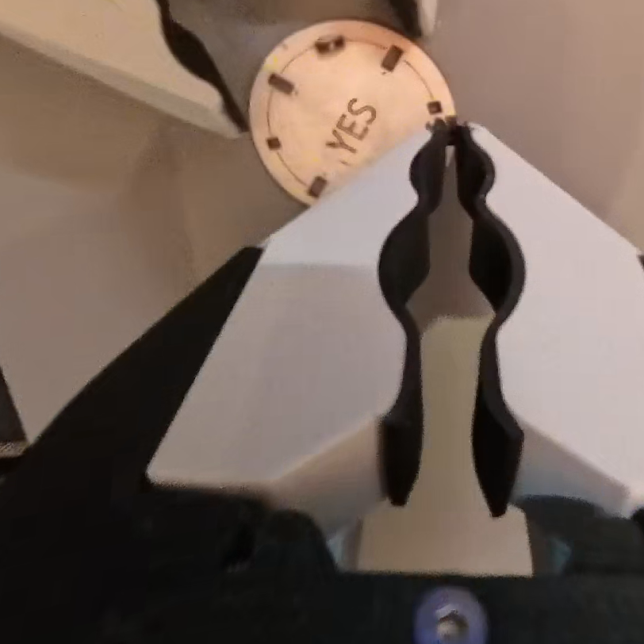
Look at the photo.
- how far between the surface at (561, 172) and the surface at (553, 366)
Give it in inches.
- 3.9 inches.
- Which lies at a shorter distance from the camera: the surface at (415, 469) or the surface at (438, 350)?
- The surface at (415, 469).
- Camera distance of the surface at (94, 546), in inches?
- 2.8 inches.
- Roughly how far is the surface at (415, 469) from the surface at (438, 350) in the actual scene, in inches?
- 4.6 inches.
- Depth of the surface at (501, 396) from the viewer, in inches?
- 2.9 inches.
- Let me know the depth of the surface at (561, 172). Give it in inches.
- 6.1 inches.
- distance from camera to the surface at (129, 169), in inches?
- 7.2 inches.
